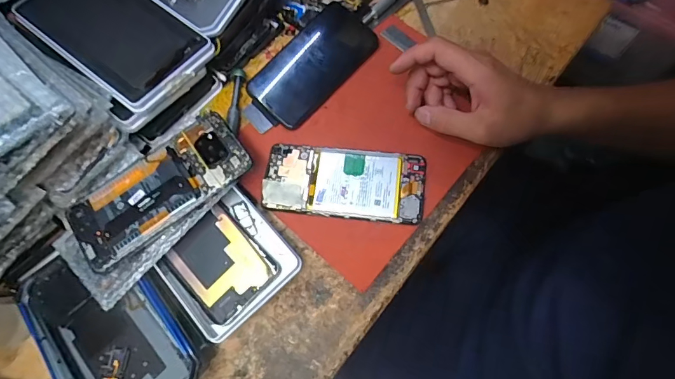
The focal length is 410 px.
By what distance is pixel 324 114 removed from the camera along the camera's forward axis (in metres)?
0.428

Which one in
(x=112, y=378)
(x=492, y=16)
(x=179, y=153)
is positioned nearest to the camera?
(x=112, y=378)

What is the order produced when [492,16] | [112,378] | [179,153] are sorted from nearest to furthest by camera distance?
[112,378]
[179,153]
[492,16]

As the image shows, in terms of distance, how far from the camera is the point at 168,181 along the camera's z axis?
0.371 meters

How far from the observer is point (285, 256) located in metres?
0.369

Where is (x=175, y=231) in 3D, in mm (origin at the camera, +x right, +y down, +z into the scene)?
(-143, 37, 365)

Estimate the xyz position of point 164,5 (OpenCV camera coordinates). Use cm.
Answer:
(-17.1, -18.3, 40.7)

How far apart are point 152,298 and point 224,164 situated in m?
0.130

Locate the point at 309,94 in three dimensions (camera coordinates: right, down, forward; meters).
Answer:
(-0.029, -0.099, 0.429)

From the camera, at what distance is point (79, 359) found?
1.124ft

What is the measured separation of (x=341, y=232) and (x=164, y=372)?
186 mm

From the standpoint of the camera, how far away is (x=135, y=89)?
38.0 cm

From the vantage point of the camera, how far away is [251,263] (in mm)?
370

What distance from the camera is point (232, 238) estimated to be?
14.94 inches

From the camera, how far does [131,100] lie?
0.370 metres

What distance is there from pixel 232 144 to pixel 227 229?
0.259 feet

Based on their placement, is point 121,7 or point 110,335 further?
point 121,7

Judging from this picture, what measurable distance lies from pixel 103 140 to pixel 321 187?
7.87 inches

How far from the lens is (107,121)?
366 mm

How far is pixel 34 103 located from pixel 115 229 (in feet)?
0.381

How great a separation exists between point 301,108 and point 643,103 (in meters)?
0.317

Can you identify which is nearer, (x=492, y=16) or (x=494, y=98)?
(x=494, y=98)

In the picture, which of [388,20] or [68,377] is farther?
[388,20]
